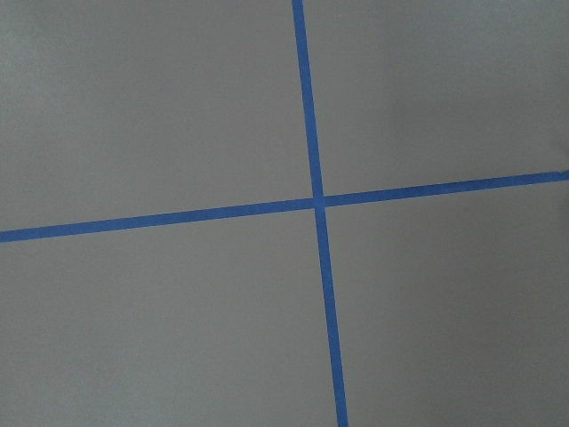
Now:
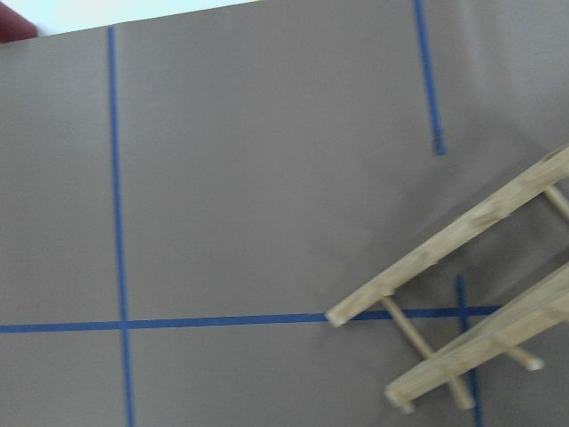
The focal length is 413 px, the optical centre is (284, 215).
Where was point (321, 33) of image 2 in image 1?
out of view
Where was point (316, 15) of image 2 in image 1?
out of view
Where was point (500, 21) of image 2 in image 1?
out of view
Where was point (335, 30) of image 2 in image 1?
out of view
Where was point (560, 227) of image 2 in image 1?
out of view
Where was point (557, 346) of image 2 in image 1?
out of view
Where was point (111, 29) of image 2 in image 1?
out of view
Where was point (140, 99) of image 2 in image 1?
out of view
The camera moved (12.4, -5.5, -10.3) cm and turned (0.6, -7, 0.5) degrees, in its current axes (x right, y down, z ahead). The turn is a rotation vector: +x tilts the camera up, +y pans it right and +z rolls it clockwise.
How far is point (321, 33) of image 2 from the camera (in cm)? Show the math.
In image 1: out of view, so can't triangulate
Depth by eye ≈ 45.8 cm
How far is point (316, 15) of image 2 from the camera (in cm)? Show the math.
In image 1: out of view, so can't triangulate
Depth by eye ≈ 45.8 cm
